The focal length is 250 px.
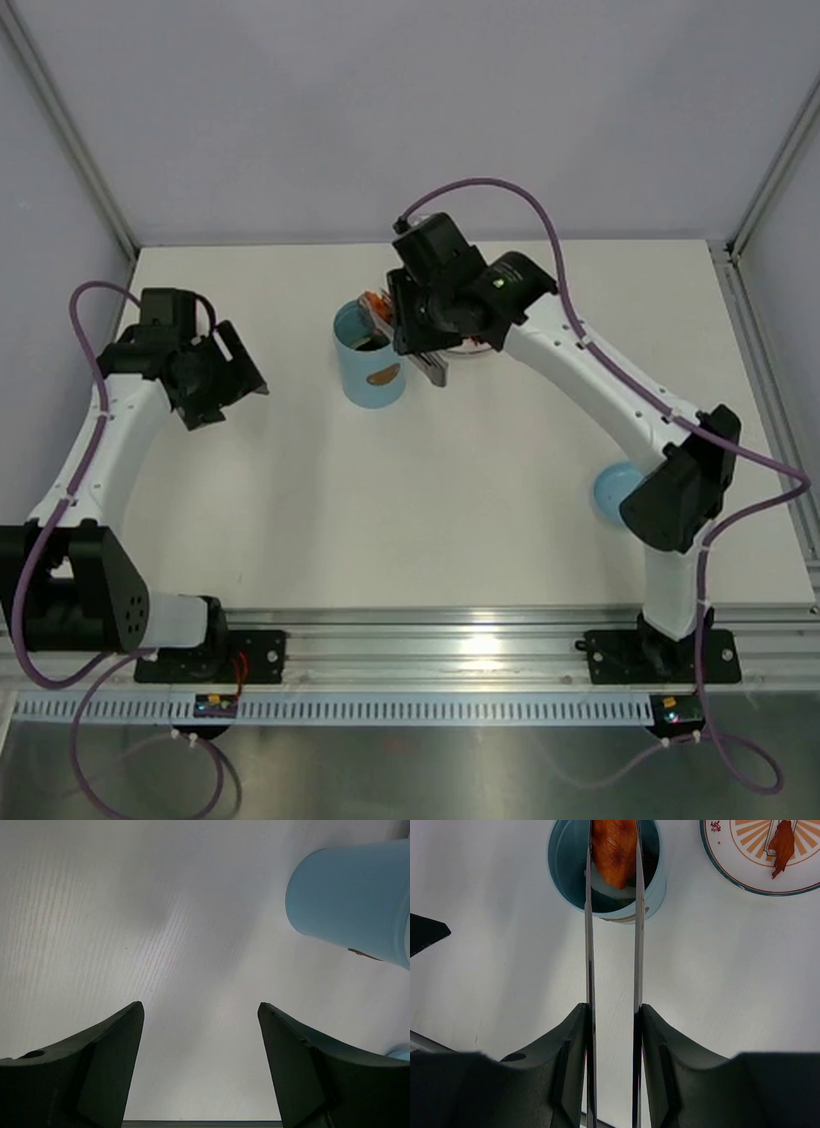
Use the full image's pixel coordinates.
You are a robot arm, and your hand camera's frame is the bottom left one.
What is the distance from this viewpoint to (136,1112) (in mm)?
344

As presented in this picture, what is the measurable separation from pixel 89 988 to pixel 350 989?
1.239 feet

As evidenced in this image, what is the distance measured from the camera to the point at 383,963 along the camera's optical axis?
401mm

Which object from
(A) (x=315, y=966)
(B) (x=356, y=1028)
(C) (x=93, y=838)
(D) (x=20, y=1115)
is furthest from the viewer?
(B) (x=356, y=1028)

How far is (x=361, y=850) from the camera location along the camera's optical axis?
0.728ft

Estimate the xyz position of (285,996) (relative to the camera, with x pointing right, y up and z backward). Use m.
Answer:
(0.113, -0.028, -0.354)

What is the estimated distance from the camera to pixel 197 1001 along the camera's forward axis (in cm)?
30.9

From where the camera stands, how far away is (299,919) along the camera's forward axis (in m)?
0.290

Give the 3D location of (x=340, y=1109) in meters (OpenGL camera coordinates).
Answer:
(0.036, -0.036, -0.066)

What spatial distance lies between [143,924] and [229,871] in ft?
0.346

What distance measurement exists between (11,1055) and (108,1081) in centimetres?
23.5

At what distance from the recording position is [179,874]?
0.248 metres

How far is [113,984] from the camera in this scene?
0.266 meters

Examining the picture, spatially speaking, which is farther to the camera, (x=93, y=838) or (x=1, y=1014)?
(x=1, y=1014)

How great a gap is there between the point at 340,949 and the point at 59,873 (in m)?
0.355

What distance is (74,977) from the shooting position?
25.0 cm

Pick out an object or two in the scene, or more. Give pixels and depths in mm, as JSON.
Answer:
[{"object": "lunch box", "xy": [359, 897], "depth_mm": 209}]
